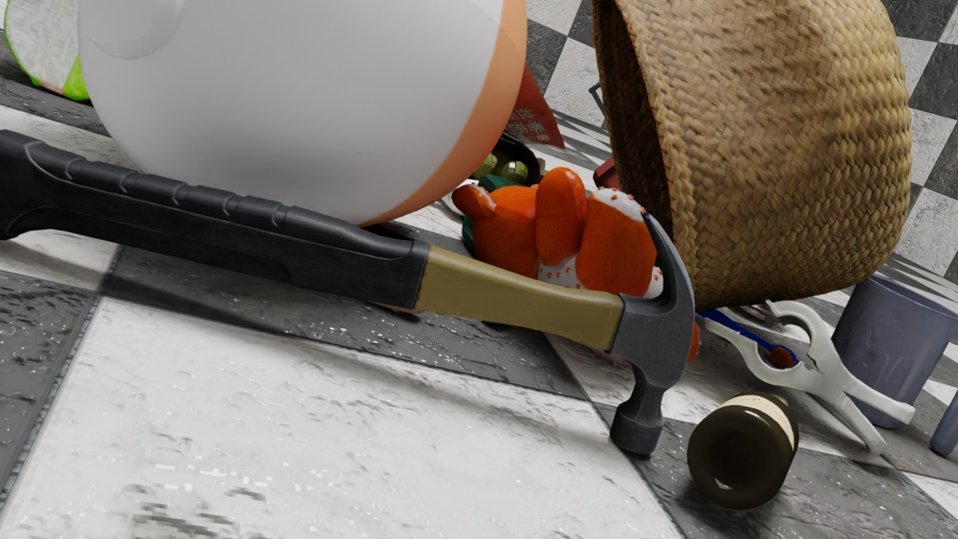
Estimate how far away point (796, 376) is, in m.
0.515
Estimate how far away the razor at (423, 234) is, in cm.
53.2
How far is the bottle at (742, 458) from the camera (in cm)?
44.6
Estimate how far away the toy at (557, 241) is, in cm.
54.0
